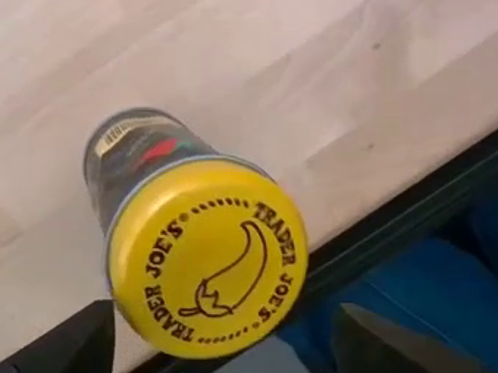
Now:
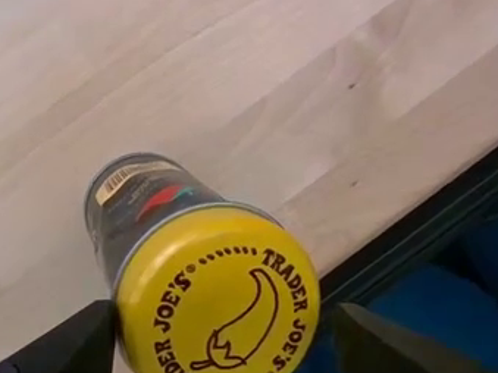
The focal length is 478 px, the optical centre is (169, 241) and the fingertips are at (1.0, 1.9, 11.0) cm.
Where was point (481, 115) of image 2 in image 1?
out of view
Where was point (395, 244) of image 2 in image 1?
[407, 208]
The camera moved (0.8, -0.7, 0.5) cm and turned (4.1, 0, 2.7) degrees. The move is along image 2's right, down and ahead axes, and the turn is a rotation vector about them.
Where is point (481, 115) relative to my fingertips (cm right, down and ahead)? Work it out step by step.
Match in image 1: out of view, so can't triangulate
Depth by eye: about 24.0 cm
Right of the camera: about 15.9 cm
Down from the camera: about -6.4 cm
Offset = (right, down, depth) - fingertips = (15.9, -6.4, 24.0) - (1.0, 1.9, 11.0) = (14.9, -8.3, 13.0) cm
Is that point where the fingertips would close? no
